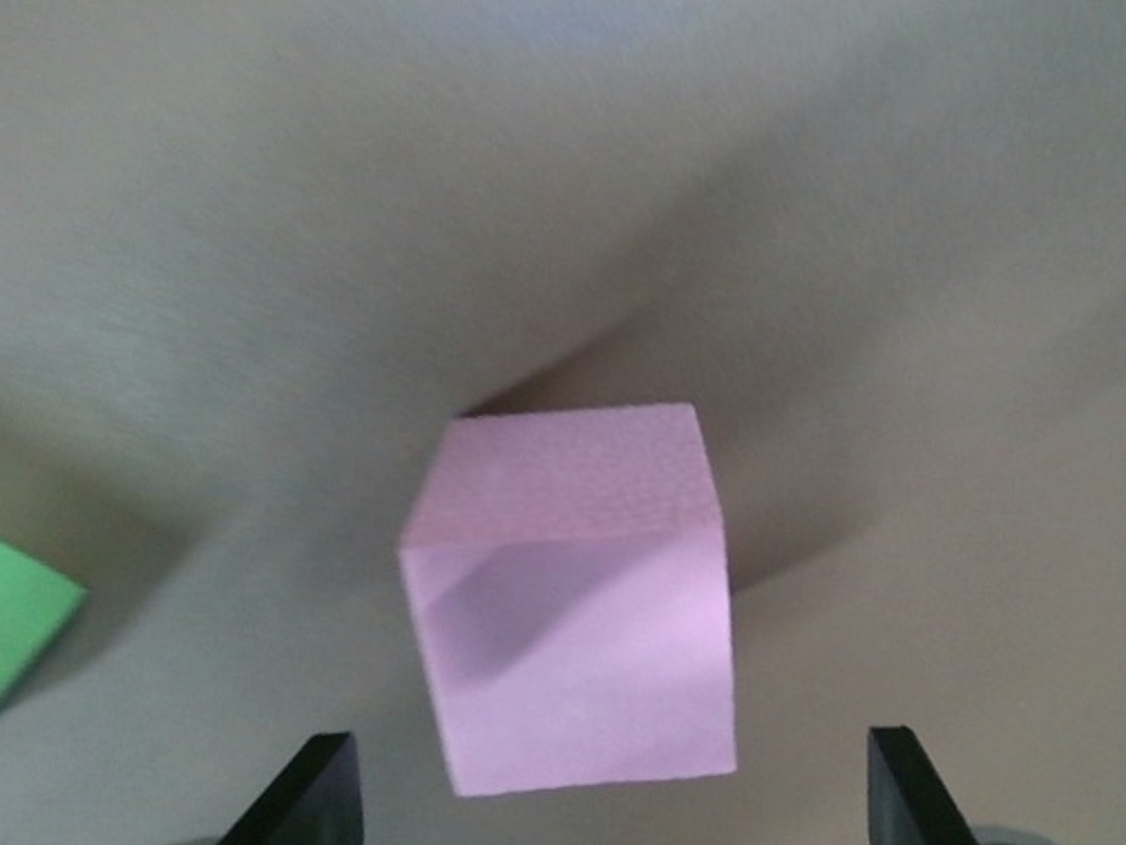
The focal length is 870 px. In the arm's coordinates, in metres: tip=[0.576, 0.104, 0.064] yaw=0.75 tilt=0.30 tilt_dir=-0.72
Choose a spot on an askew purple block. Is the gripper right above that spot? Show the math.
Askew purple block: at (561, 546)
Where the gripper would land: (616, 734)
Gap right in the image ≈ -0.008 m
Gap up in the image ≈ 0.041 m
Image right, in the arm's axes = (cos(yaw), sin(yaw)) = (cos(0.75), sin(0.75)) = (0.732, 0.682)
Image up, in the arm's axes = (-sin(yaw), cos(yaw)) = (-0.682, 0.732)
Move = gap right * image right + gap up * image up = -0.008 * (0.732, 0.682) + 0.041 * (-0.682, 0.732) = (-0.034, 0.025) m
Target = tip + move = (0.576, 0.104) + (-0.034, 0.025) = (0.542, 0.129) m
Distance to move = sqrt((-0.034)^2 + 0.025^2) = 0.042 m
Lined up (within 0.02 m)? 0.042 >= 0.02, so no
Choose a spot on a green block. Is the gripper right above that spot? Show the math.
Green block: at (14, 602)
Where the gripper would land: (616, 734)
Gap right in the image ≈ -0.148 m
Gap up in the image ≈ -0.002 m
Image right, in the arm's axes = (cos(yaw), sin(yaw)) = (cos(0.75), sin(0.75)) = (0.732, 0.682)
Image up, in the arm's axes = (-sin(yaw), cos(yaw)) = (-0.682, 0.732)
Move = gap right * image right + gap up * image up = -0.148 * (0.732, 0.682) + (-0.002) * (-0.682, 0.732) = (-0.107, -0.102) m
Target = tip + move = (0.576, 0.104) + (-0.107, -0.102) = (0.469, 0.002) m
Distance to move = sqrt((-0.107)^2 + (-0.102)^2) = 0.148 m
Lined up (within 0.02 m)? 0.148 >= 0.02, so no
